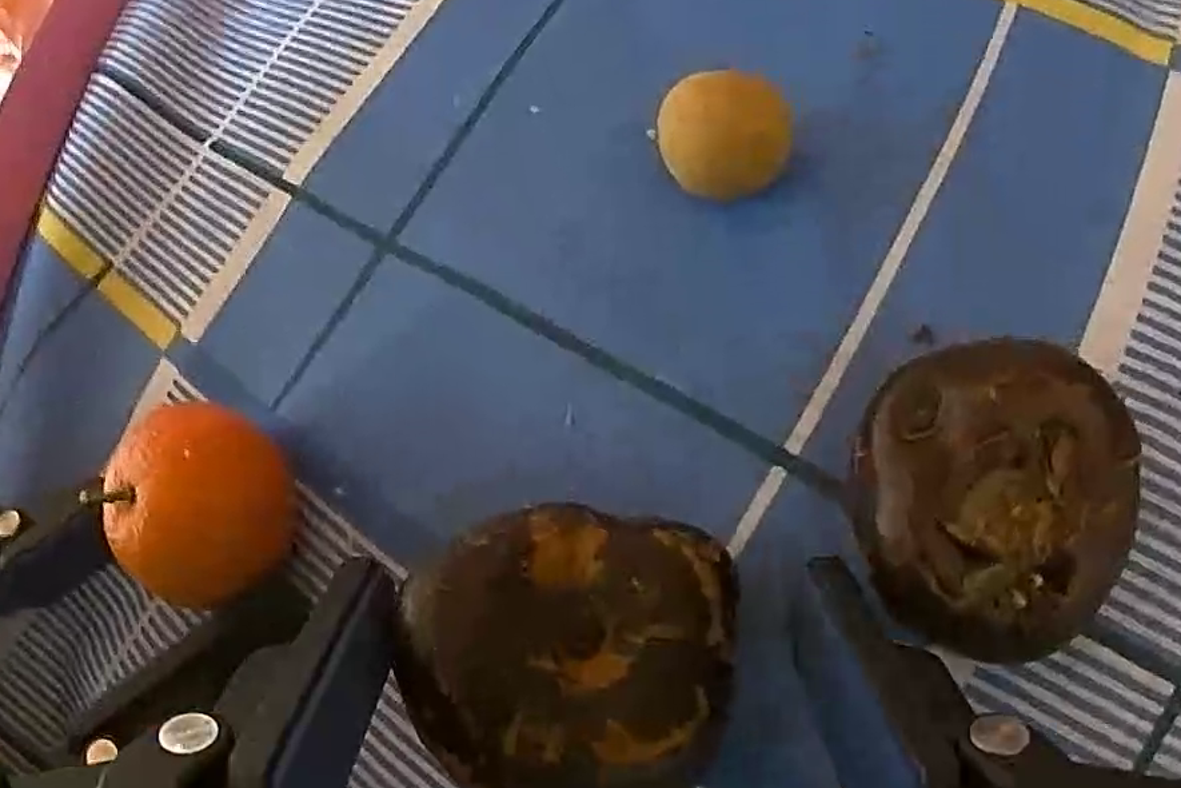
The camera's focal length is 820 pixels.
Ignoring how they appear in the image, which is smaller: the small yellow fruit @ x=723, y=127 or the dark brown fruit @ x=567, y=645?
The small yellow fruit.
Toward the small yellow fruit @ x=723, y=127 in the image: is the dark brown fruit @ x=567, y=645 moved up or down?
Up.
